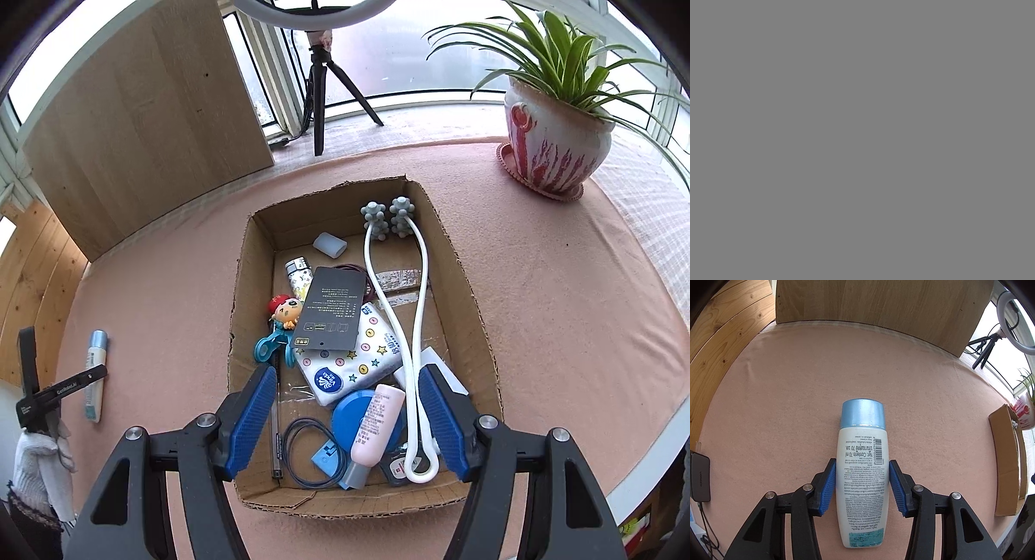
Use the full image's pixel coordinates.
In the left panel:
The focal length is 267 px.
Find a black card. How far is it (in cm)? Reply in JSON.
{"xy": [329, 314], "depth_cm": 20.5}
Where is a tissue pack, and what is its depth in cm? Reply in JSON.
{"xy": [354, 361], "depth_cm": 18.4}
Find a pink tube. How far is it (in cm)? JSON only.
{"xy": [375, 426], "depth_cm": 14.8}
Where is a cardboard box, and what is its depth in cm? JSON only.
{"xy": [242, 310], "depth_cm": 19.9}
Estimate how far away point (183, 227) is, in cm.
37.2
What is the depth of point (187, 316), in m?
0.28
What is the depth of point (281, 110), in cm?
41.2
